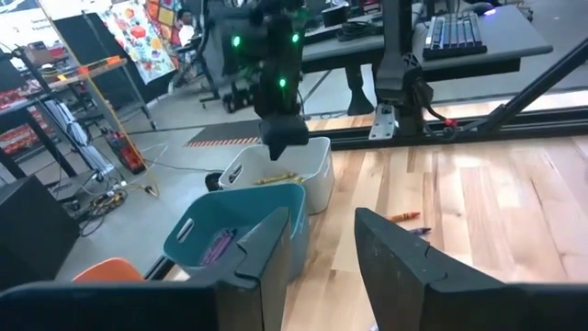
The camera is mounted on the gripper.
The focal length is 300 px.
Prompt: Is the orange crayon at a distance of less than 30 cm from the tips of the gripper fingers? Write 1 for yes and 0 for no.
Response: 0

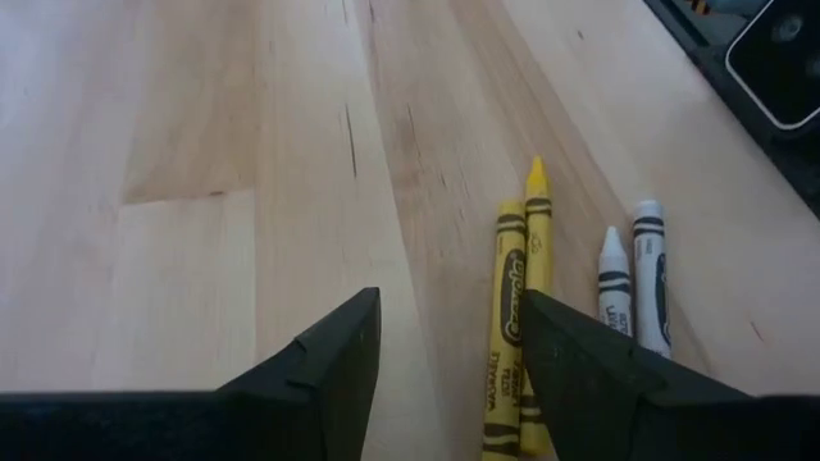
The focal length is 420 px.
Prompt: Is the white crayon @ 647,226 at a distance of less than 4 cm from the tips of the gripper fingers? Write 1 for yes and 0 for no.
Response: 0

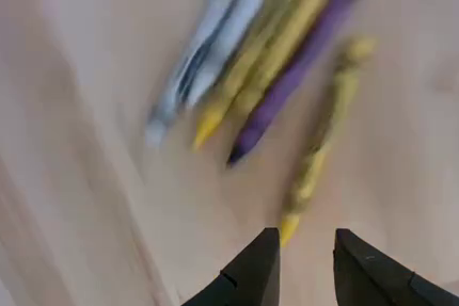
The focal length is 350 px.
Prompt: Is the yellow crayon @ 359,49 at a distance of less than 4 cm from the tips of the gripper fingers? Write 1 for yes and 0 for no.
Response: 0

